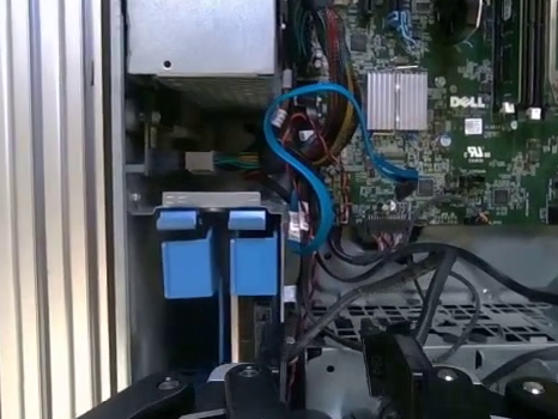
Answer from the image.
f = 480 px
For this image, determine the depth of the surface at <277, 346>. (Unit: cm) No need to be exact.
It's roughly 23 cm from the lens.
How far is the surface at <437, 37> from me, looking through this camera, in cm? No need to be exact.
34 cm, roughly.
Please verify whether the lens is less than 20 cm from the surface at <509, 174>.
no
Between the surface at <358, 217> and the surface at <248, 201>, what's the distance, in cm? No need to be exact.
I'd say 15 cm.
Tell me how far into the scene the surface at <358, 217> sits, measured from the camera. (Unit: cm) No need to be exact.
35 cm, roughly.
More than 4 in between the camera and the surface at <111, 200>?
yes
